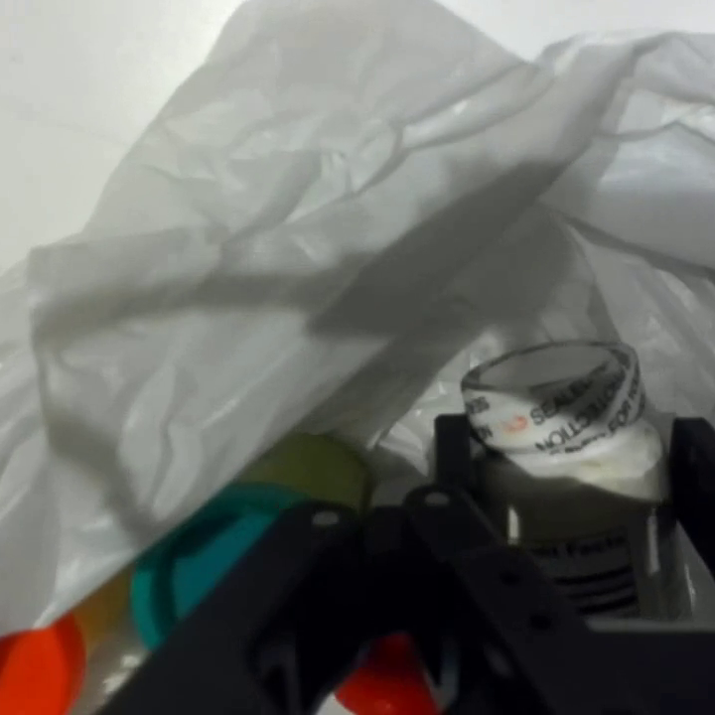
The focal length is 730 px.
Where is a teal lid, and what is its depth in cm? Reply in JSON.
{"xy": [184, 564], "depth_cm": 15.3}
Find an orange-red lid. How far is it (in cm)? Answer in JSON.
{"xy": [12, 678], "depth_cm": 15.8}
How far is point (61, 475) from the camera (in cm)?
11.7
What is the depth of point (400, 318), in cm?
12.9
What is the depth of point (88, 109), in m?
0.18
